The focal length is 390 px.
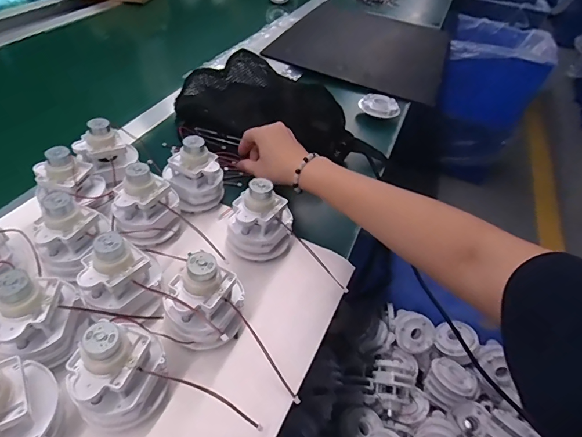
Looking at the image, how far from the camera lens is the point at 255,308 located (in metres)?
0.387

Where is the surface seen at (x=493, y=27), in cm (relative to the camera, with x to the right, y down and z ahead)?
(87.8, -83.6, 177.0)

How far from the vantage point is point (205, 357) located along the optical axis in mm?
338

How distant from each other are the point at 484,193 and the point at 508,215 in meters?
0.173

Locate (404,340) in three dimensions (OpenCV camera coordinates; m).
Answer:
(0.208, 0.225, 0.734)

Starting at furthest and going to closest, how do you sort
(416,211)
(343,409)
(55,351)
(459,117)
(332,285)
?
1. (459,117)
2. (343,409)
3. (332,285)
4. (416,211)
5. (55,351)

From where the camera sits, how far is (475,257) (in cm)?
32.6

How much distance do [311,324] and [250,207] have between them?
0.130 metres

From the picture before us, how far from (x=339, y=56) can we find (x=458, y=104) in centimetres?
110.3

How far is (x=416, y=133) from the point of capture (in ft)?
5.980

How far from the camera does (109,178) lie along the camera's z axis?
1.419ft

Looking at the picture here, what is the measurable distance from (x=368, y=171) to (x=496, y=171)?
1.551 meters

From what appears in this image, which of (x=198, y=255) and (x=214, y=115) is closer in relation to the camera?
(x=198, y=255)

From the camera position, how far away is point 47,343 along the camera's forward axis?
11.35 inches

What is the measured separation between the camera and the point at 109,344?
0.247 m

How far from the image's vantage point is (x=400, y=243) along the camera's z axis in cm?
37.6

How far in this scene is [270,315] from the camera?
1.261 feet

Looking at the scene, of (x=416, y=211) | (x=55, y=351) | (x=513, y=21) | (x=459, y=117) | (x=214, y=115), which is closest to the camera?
(x=55, y=351)

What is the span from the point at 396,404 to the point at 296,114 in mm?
488

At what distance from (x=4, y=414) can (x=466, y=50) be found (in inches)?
69.23

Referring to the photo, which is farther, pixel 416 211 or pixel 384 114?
pixel 384 114

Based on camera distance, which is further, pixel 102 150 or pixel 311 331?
pixel 102 150

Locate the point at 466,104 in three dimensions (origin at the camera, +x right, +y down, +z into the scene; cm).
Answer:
(74.6, -48.9, 172.8)
